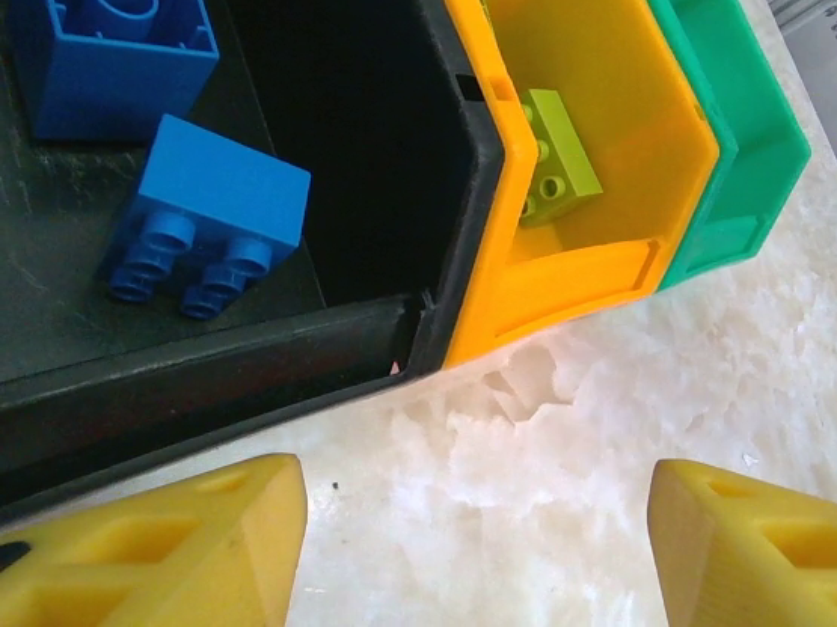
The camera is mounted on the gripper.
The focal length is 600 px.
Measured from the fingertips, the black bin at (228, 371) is 0.056 metres away.
